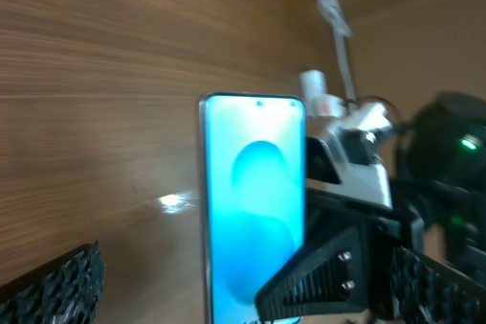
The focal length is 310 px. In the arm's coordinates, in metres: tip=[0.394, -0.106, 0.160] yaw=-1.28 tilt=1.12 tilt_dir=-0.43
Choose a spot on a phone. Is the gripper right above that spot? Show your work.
Phone: at (251, 123)
Where the gripper would land: (27, 251)
Error right in the image ≈ 0.037 m
Error up in the image ≈ 0.064 m
Image right, in the arm's axes = (cos(yaw), sin(yaw)) = (cos(-1.28), sin(-1.28)) = (0.287, -0.958)
Image up, in the arm's axes = (-sin(yaw), cos(yaw)) = (0.958, 0.287)
Move = error right * image right + error up * image up = 0.037 * (0.287, -0.958) + 0.064 * (0.958, 0.287) = (0.072, -0.017) m
New position = tip + move = (0.394, -0.106) + (0.072, -0.017) = (0.466, -0.123) m
Distance to move = sqrt(0.072^2 + (-0.017)^2) = 0.074 m
Lined up (within 0.02 m)? 0.074 >= 0.02, so no
